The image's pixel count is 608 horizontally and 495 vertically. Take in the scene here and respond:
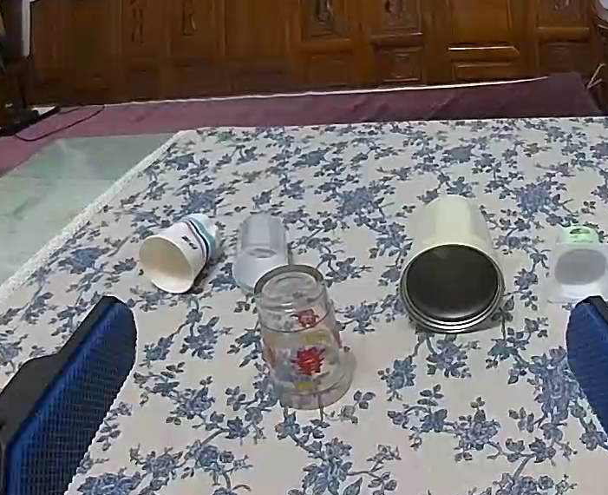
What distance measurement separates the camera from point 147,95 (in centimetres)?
183.0

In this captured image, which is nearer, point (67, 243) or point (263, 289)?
point (263, 289)

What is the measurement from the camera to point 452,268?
18.43 inches

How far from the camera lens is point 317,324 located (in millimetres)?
388

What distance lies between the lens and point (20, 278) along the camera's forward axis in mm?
655

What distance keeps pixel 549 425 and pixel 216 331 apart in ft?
1.043

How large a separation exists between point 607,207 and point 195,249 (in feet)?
1.604

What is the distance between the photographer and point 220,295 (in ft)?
1.881

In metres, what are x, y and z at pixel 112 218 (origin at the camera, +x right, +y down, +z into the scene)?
(-0.288, -0.036, 0.769)

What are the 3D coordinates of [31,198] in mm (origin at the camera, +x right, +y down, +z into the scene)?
(-507, -72, 900)

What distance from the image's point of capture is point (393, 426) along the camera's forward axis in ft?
1.287

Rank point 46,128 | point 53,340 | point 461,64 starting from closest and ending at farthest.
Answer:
point 53,340 → point 461,64 → point 46,128

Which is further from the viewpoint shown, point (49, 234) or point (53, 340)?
point (49, 234)

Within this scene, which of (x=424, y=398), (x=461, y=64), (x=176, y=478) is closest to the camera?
(x=176, y=478)

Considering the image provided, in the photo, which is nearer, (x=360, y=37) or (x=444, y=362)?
(x=444, y=362)

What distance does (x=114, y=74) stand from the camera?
1852mm

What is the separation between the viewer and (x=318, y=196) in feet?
2.401

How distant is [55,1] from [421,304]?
6.691 feet

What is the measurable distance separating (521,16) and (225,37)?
94.6cm

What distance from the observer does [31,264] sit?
2.240 ft

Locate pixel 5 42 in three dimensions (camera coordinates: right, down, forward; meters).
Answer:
(-1.213, -0.750, 1.778)

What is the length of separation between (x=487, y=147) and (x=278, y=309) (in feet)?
1.752

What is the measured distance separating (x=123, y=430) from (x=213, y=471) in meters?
0.096
